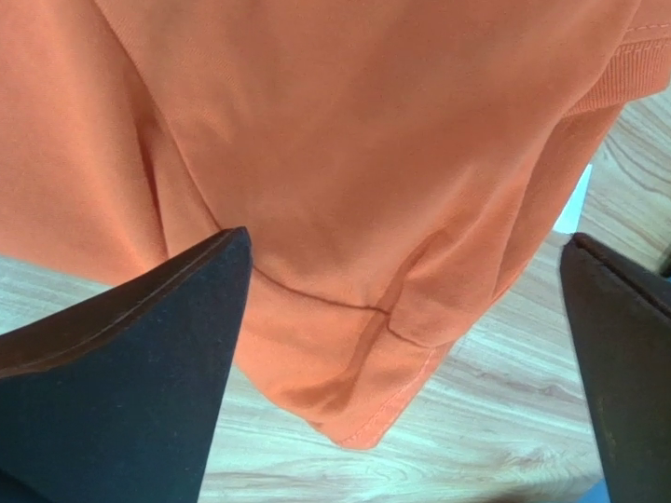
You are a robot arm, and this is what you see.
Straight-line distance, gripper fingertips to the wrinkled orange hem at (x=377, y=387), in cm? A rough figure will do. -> Around 10 cm.
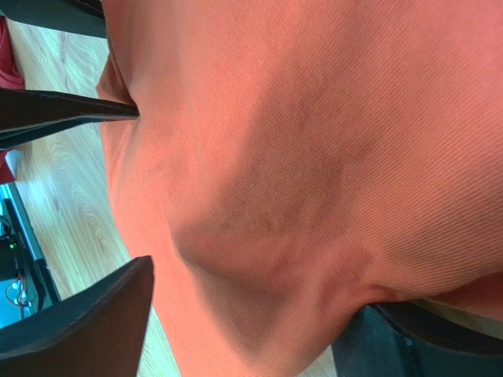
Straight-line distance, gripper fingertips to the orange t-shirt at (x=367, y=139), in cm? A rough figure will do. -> Around 7 cm.
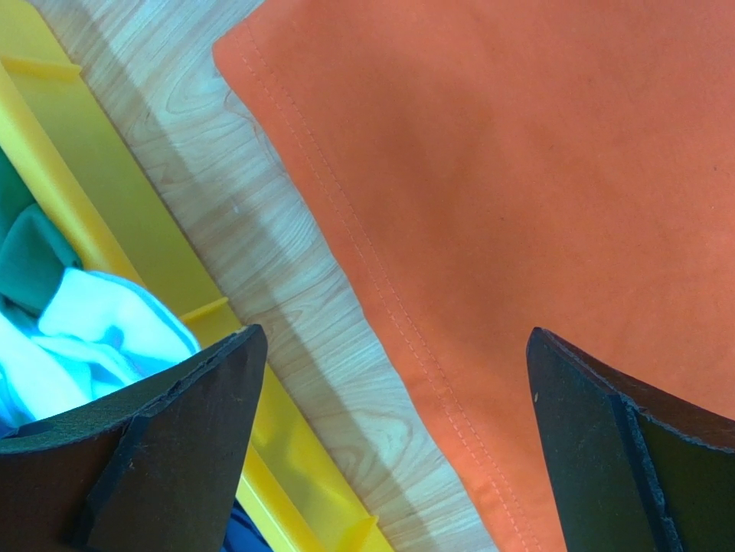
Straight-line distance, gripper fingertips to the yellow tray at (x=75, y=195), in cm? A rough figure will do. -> Around 13 cm.
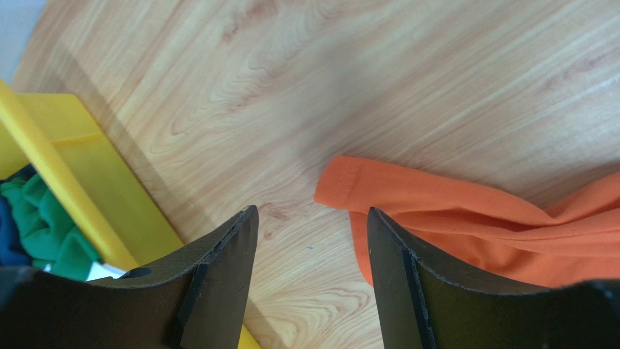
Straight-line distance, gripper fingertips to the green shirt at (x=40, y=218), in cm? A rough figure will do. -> Around 20 cm.
